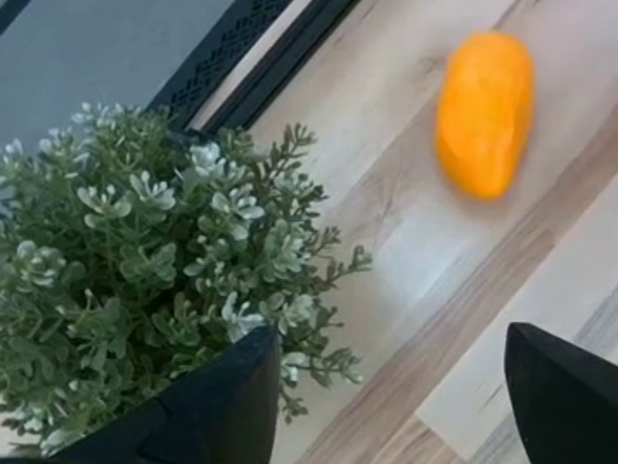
[request] If one person said the orange pepper at [485, 101] is left of the bushy potted plant and another said the bushy potted plant is left of the orange pepper at [485, 101], which claim would be right, the second claim or the first claim?
[reply] the second claim
[request] If this image were rotated 180 degrees, on which side of the bushy potted plant would the orange pepper at [485, 101] be, right or left?
[reply] left
[request] Suppose the wrist-camera picture is spun 180 degrees. Of the orange pepper at [485, 101] or the bushy potted plant, which ends up closer to the image's top?
[reply] the bushy potted plant
